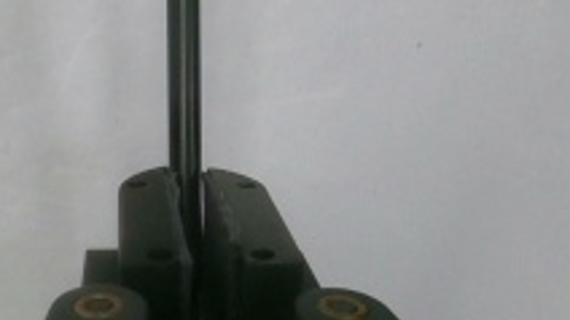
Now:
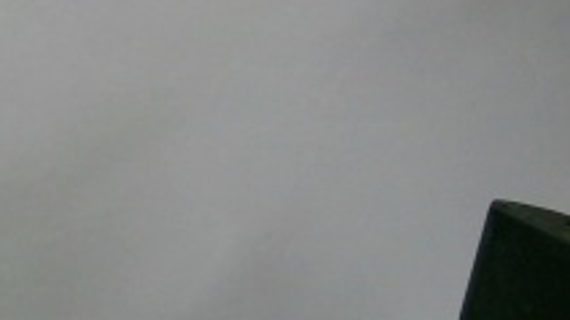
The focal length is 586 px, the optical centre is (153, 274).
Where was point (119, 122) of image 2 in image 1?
out of view
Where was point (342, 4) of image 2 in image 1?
out of view
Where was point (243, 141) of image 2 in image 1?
[120, 165]
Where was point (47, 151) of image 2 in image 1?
out of view
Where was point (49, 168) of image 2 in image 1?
out of view
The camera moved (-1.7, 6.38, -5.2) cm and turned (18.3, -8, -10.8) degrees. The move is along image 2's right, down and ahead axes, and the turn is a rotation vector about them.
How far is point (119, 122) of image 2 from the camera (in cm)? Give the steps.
In image 1: out of view, so can't triangulate
Estimated depth ≈ 19.6 cm
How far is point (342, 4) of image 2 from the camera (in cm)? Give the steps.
In image 1: out of view, so can't triangulate
Estimated depth ≈ 21.9 cm
